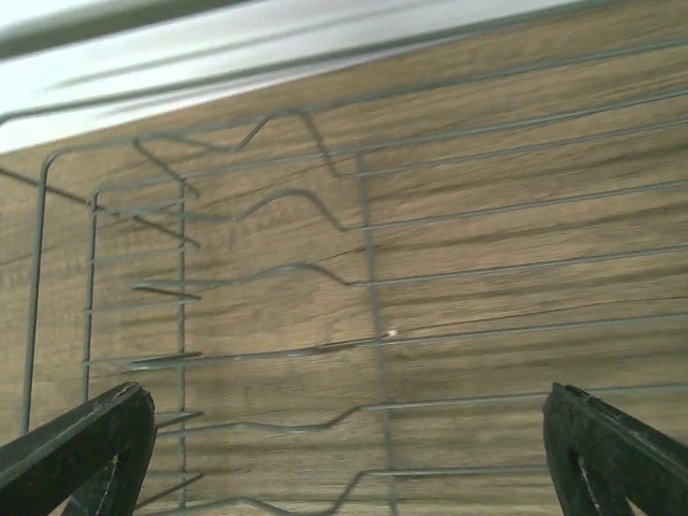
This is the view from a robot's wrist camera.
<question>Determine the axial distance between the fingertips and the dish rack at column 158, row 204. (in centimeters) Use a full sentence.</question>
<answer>Looking down the gripper's axis, the fingertips are behind the dish rack at column 158, row 204 by 18.9 centimeters.</answer>
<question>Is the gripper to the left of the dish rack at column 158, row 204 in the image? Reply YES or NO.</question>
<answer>NO</answer>
